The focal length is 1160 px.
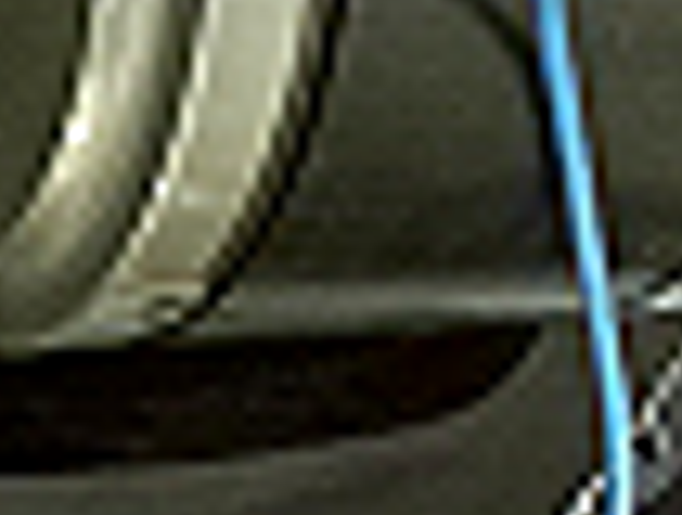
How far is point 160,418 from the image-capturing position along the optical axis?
277 mm

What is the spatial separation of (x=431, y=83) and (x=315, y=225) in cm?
2.7

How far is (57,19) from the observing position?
0.159m

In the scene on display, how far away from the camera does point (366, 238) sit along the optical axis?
185 millimetres

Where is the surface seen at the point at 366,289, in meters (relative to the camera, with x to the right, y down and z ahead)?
(0.004, 0.006, 0.198)

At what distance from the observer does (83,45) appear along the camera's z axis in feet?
0.507

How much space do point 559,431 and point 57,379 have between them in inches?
7.77

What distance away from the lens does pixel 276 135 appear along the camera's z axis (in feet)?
0.528

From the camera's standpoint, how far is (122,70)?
0.502ft

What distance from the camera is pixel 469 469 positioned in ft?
1.248

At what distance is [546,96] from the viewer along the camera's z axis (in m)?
0.187

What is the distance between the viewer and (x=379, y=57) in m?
0.165

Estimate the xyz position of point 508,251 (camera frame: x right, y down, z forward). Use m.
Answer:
(0.029, -0.001, 0.210)

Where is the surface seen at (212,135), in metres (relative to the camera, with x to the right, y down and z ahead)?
(-0.018, -0.016, 0.155)
